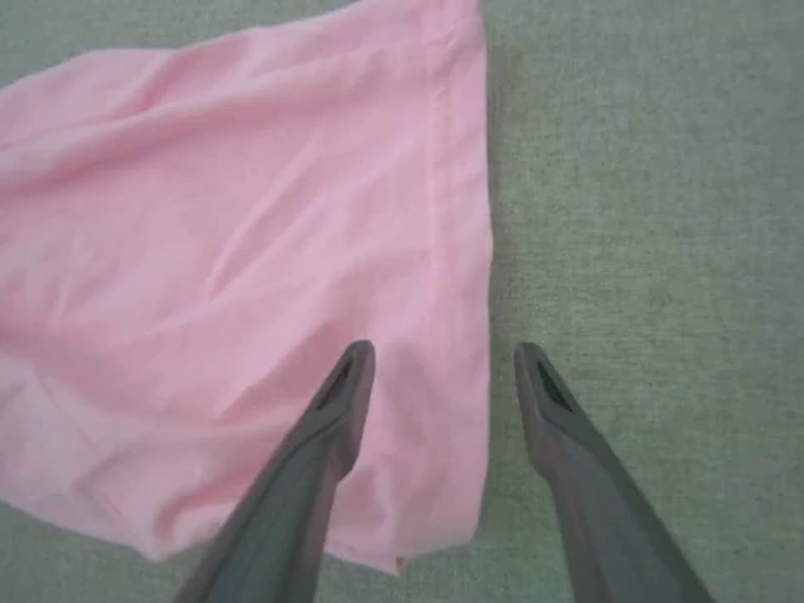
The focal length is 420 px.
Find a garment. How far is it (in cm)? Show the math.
Pixel: (201, 212)
Opposite edges: (200, 43), (200, 541)
Size in the image = 541 - 43 = 498 px
Actual size: about 16.6 cm
Depth = focal length * actual size / size in the image = 420 * 16.6 / 498 = 14.0 cm
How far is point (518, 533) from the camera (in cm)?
11.3
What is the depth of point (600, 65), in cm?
14.1
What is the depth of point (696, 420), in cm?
11.3
